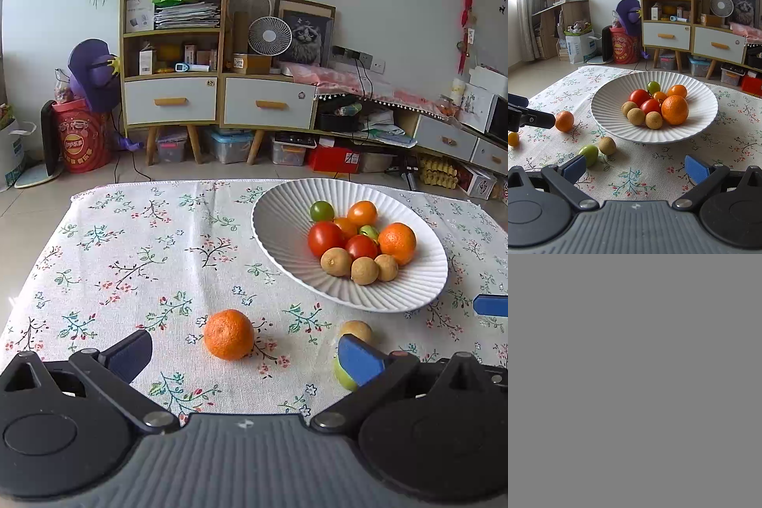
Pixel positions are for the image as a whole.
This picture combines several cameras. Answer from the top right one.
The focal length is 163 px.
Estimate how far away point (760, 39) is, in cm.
72.2
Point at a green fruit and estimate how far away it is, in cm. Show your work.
Pixel: (589, 152)
Endpoints: (584, 145), (595, 162)
Apparent size = sqrt((595 - 584)**2 + (162 - 145)**2) = 20 px
Real size ~ 2.7 cm
Distance = focal length * real size / apparent size = 163 * 2.7 / 20 = 22.0 cm
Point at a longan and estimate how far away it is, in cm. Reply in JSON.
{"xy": [607, 145], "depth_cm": 21.6}
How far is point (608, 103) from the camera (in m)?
0.278
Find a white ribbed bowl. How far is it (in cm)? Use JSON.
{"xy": [606, 105], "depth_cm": 27.1}
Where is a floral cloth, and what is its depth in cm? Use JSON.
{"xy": [757, 136], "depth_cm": 23.3}
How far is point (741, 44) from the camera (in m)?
0.818
